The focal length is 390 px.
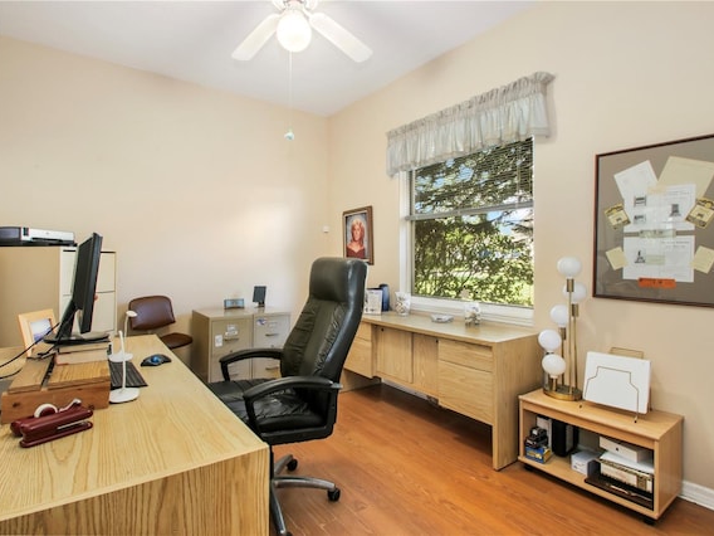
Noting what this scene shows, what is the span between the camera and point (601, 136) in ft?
7.63

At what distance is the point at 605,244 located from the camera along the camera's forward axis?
2.31 m

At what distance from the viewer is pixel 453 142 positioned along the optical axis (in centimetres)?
311

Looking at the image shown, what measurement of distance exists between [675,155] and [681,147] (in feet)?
0.14

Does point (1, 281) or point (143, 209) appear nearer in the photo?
point (1, 281)

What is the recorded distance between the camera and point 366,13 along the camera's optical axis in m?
2.69

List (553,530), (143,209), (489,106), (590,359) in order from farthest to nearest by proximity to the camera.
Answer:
(143,209)
(489,106)
(590,359)
(553,530)

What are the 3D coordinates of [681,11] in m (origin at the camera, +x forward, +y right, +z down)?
(2.03, 1.67, -1.32)

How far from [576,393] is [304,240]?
308 cm

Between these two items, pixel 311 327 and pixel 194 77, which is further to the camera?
pixel 194 77

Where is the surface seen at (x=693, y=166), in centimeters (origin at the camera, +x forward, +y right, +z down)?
(199, 170, -51)

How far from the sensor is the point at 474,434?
2.79 meters

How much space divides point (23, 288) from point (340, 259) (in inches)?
83.3

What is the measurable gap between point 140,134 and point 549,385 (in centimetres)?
381

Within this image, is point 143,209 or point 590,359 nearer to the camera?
point 590,359

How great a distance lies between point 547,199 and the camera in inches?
103

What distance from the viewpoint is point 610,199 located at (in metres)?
2.28

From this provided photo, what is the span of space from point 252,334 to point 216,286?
728 mm

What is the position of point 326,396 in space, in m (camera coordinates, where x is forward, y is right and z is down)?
(1.83, -0.15, 0.60)

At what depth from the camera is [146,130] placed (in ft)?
11.5

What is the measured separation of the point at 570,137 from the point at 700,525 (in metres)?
2.14

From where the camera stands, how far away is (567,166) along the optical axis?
98.4 inches

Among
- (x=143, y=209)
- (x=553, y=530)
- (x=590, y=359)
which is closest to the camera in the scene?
(x=553, y=530)
